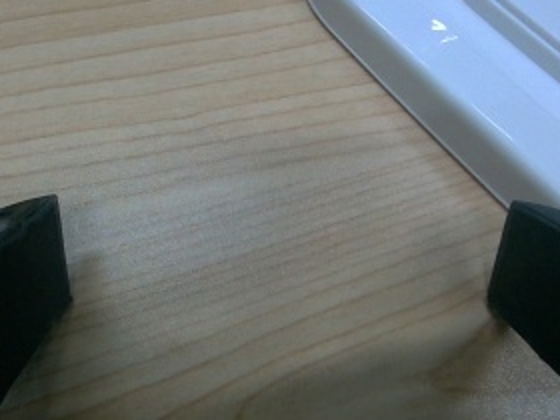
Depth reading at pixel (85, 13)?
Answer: Around 12.9 centimeters.
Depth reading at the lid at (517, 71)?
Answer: Around 12.9 centimeters.
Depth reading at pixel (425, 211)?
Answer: Around 11.4 centimeters.
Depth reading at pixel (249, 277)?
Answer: Around 10.3 centimeters.
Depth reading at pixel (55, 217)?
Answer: Around 7.4 centimeters.
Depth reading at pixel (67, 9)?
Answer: Around 13.0 centimeters.
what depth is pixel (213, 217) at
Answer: The depth is 10.8 centimeters.
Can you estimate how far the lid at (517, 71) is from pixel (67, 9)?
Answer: ~13.7 centimeters
